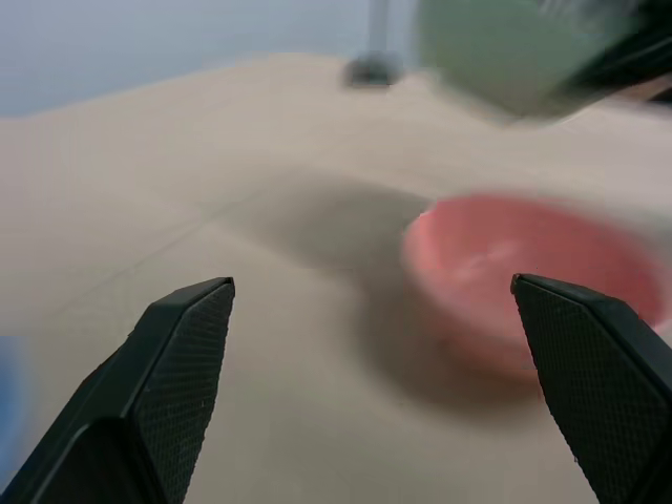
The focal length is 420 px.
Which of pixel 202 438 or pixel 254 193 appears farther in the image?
pixel 254 193

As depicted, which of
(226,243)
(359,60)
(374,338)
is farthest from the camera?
(359,60)

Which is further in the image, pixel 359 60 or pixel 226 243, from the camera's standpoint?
pixel 359 60

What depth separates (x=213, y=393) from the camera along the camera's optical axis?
3.42 inches

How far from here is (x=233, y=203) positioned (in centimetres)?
36.4

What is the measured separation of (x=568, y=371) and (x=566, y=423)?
0.41 inches

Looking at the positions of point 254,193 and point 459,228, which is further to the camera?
point 254,193

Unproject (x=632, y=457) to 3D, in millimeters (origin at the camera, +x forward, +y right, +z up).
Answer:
(62, 45, -31)

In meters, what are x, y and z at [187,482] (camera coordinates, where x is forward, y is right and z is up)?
(0.071, -0.026, -0.040)

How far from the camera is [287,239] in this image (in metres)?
0.319

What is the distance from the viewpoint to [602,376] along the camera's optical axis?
0.069 meters

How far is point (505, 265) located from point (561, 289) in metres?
0.204

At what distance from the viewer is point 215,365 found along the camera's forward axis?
0.290 ft

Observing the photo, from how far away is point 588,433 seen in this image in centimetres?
7.2

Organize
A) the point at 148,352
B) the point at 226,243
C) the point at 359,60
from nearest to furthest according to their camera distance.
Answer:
the point at 148,352
the point at 226,243
the point at 359,60

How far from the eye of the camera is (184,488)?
2.75 inches

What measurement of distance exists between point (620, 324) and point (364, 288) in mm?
206

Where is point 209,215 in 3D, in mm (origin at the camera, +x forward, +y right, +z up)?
(348, -107, 32)

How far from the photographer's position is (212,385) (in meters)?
0.086

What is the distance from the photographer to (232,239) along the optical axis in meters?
0.320

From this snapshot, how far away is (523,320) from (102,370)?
0.089m

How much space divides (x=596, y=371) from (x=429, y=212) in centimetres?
20.0

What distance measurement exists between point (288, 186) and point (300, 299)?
0.155 meters
